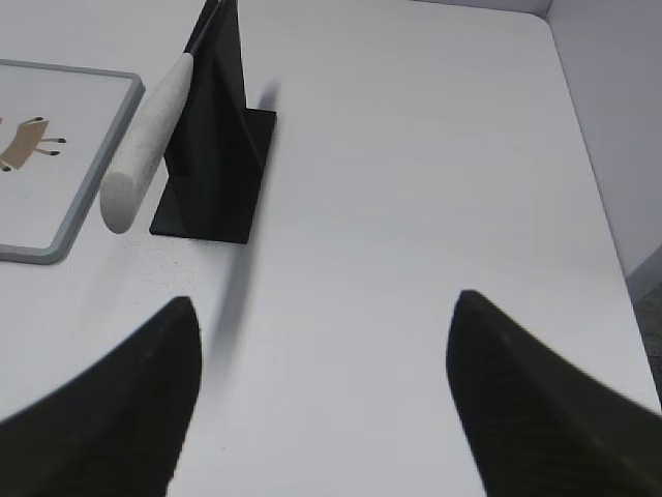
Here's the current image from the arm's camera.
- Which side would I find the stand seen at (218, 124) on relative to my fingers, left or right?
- left
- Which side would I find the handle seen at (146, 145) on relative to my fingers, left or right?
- left
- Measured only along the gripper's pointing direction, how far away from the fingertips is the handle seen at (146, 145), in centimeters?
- 16.4 centimeters
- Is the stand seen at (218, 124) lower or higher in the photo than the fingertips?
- higher
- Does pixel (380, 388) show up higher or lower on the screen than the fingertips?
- lower
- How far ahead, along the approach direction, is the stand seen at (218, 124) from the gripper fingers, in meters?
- 0.291 meters
